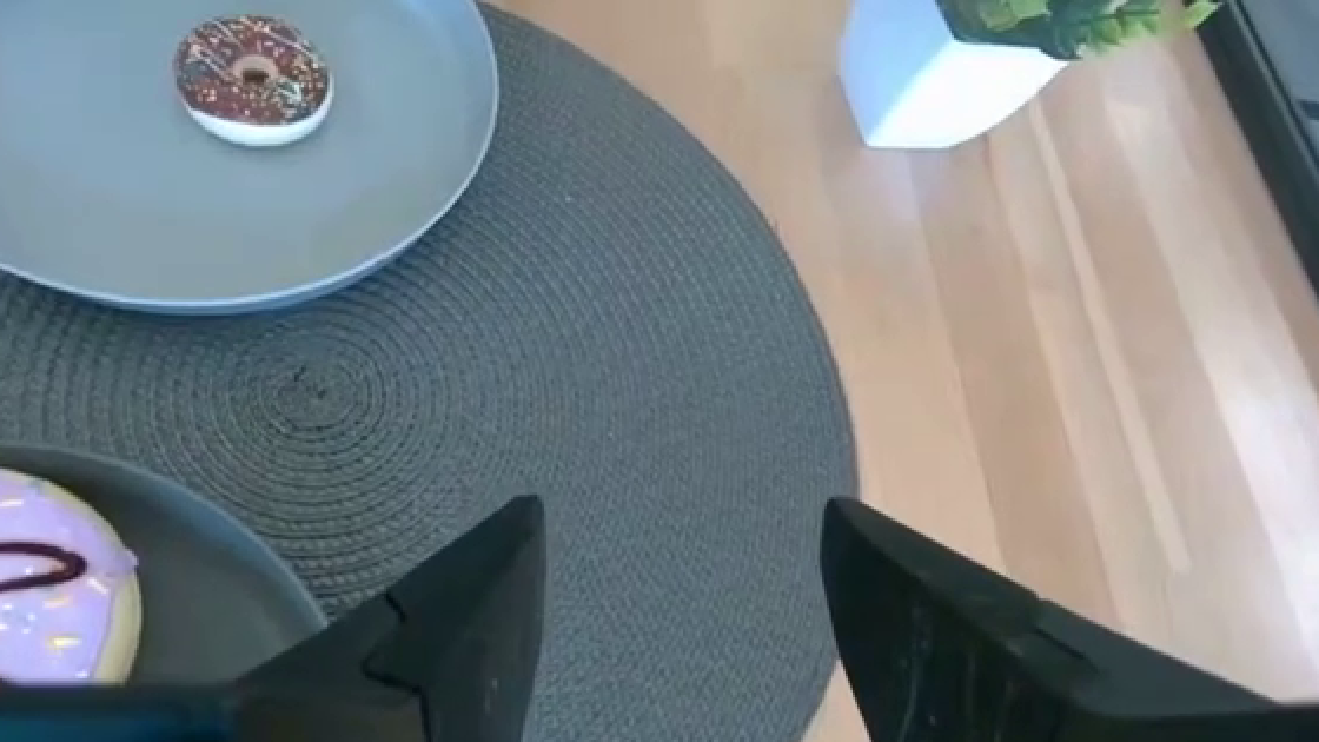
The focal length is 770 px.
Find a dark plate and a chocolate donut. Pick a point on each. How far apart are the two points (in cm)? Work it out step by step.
Dark plate: pixel (229, 608), depth ≈ 20.1 cm
Chocolate donut: pixel (250, 69), depth ≈ 25.0 cm
Difference across the image ≈ 16.6 cm
Depth difference = 25.0 - 20.1 = 4.9 cm
Total distance = √(difference across the image² + depth difference²) = √(16.6² + 4.9²) = 17.3 cm
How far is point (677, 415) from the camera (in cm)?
26.8
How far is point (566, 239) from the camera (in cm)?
28.2
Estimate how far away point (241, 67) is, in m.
0.249
